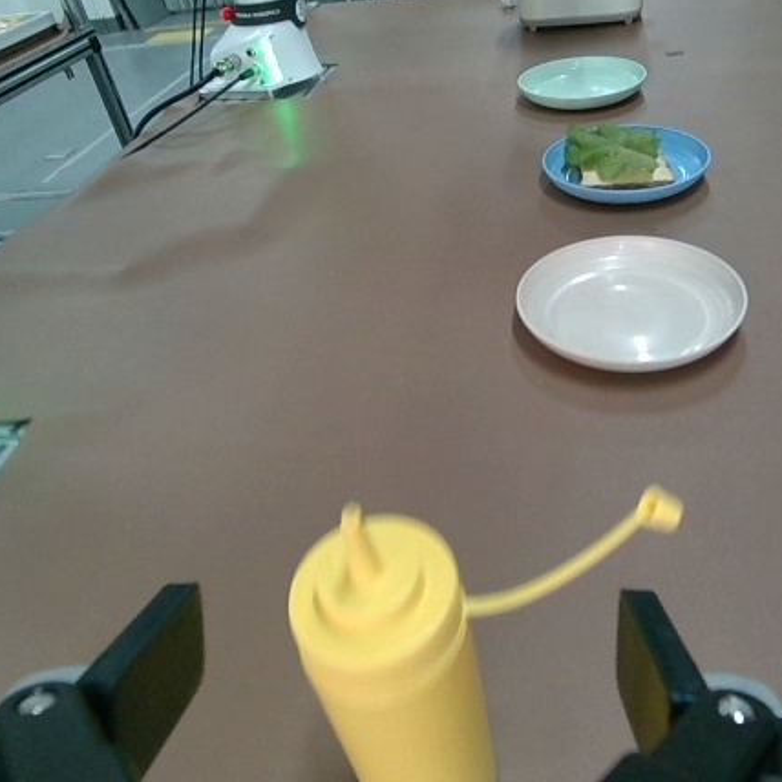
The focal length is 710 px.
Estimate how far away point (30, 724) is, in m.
0.10
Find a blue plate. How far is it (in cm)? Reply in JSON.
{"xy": [687, 156], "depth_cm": 85.7}
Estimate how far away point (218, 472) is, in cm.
53.6
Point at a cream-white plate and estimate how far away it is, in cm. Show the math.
Location: (611, 302)
Edges: (517, 304), (746, 304)
Size in the image = 746 - 517 = 229 px
True size ~ 19.5 cm
Distance from the camera = focal length * true size / size in the image = 710 * 19.5 / 229 = 60.5 cm
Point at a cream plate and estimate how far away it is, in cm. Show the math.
Location: (570, 83)
Edges: (517, 83), (642, 83)
Size in the image = 642 - 517 = 125 px
True size ~ 19.5 cm
Distance from the camera = focal length * true size / size in the image = 710 * 19.5 / 125 = 110.8 cm
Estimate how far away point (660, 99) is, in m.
1.06
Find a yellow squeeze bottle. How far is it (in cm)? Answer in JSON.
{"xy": [379, 607], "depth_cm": 23.2}
